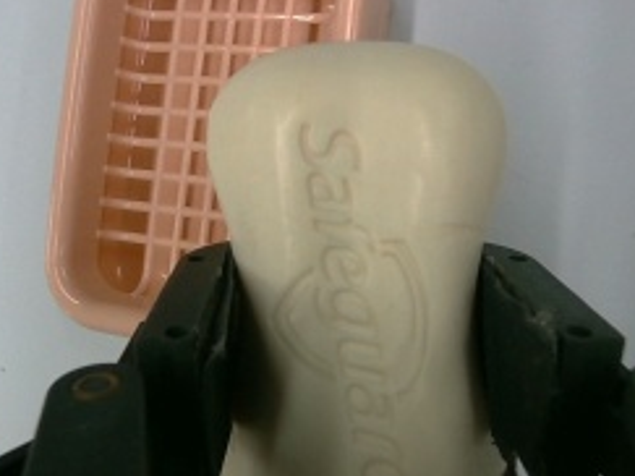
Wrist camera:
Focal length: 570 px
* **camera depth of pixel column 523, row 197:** 0.16 metres
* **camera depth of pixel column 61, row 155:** 0.17 metres
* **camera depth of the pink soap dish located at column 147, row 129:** 0.18 metres
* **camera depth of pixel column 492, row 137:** 0.09 metres
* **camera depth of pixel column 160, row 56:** 0.18 metres
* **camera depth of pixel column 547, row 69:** 0.16 metres
